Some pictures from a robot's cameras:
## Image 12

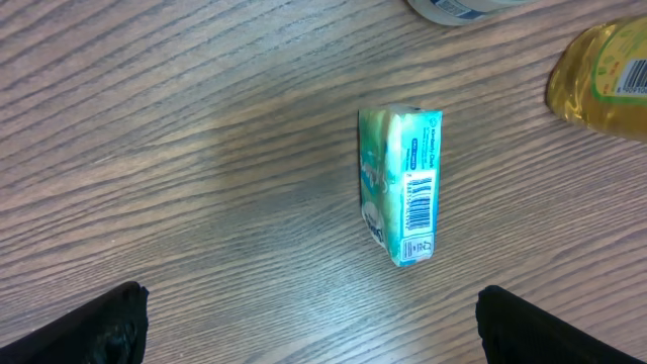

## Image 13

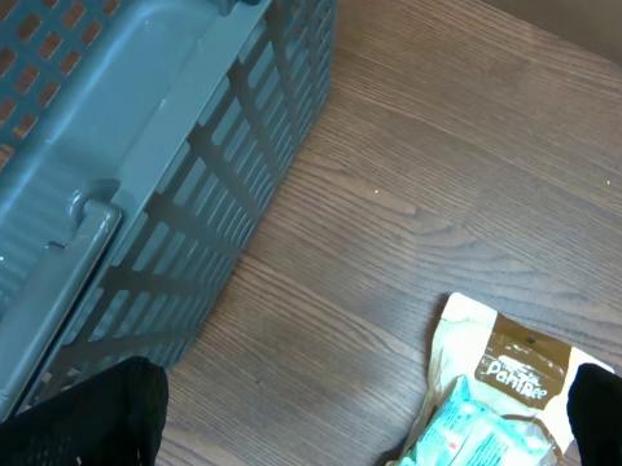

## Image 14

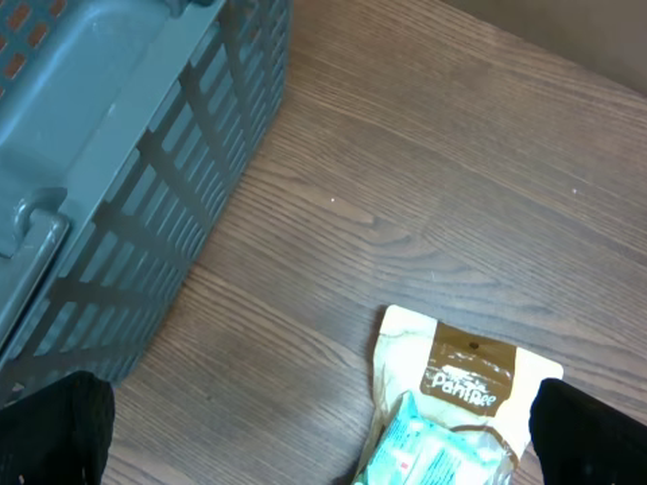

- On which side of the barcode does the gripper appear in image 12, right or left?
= left
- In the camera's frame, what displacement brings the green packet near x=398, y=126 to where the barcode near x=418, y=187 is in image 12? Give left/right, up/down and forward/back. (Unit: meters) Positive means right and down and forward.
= [0.011, 0.027, 0.008]
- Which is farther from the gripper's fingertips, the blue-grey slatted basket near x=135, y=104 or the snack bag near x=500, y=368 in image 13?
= blue-grey slatted basket
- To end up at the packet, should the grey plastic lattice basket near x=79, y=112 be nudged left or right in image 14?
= right
